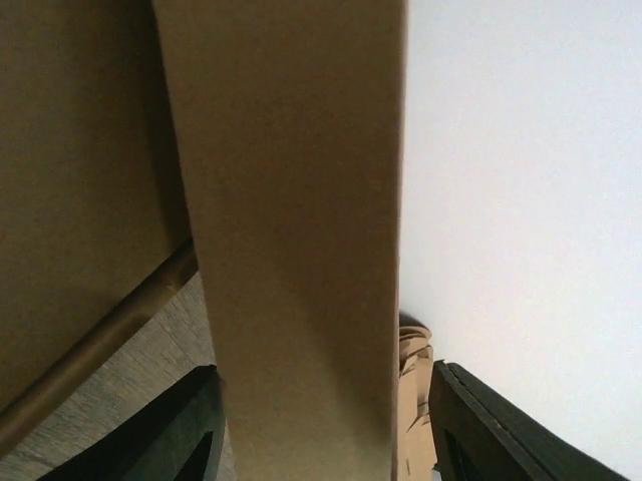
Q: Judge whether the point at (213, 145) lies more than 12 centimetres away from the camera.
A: no
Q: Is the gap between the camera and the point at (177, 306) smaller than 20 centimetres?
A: yes
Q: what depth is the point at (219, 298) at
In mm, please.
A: approx. 65 millimetres
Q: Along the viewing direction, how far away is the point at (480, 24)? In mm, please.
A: approx. 222 millimetres
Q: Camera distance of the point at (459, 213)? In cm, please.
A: approx. 33.1 centimetres
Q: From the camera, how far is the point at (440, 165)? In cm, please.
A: approx. 30.4 centimetres
